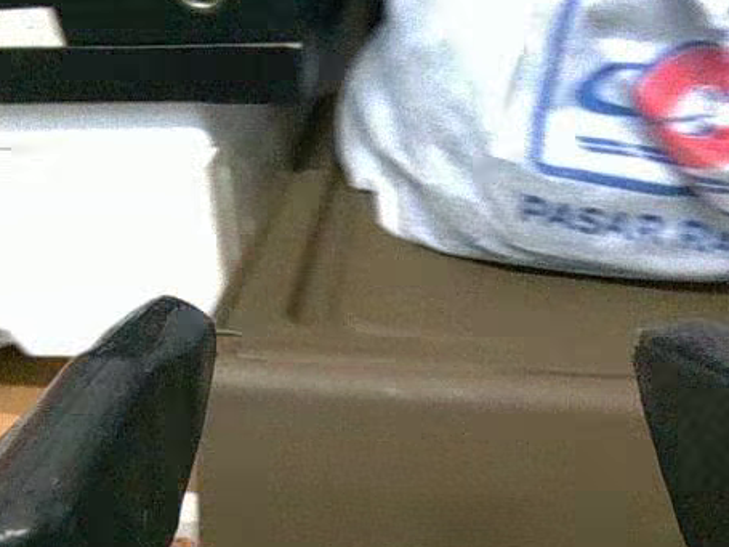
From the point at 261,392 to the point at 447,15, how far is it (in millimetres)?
209

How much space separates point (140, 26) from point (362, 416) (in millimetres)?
235

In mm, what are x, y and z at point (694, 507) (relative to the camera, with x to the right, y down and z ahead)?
(44, 31, 84)

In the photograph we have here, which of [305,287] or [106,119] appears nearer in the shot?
[305,287]

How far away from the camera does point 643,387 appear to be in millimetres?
101

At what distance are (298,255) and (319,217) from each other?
0.054 meters

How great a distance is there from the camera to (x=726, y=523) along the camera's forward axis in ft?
0.251

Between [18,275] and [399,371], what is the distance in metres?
0.295

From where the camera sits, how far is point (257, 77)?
1.160ft

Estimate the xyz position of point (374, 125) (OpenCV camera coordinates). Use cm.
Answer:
(0.6, -9.1, 40.9)

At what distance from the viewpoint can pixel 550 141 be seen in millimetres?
316

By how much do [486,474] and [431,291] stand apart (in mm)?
110

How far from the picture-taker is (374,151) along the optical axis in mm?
414

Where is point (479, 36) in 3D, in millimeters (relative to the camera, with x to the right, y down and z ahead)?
(56, -114, 316)

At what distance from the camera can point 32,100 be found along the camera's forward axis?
369mm

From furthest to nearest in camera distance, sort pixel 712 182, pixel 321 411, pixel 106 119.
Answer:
pixel 106 119 > pixel 712 182 > pixel 321 411

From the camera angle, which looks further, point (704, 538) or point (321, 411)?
point (321, 411)

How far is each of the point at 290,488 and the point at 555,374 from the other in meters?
0.115

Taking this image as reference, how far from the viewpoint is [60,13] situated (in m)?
0.341

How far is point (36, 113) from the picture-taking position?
0.387 metres

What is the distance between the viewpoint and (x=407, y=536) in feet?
0.844

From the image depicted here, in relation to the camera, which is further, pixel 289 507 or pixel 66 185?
pixel 66 185

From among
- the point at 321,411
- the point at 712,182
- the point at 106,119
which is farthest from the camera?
the point at 106,119
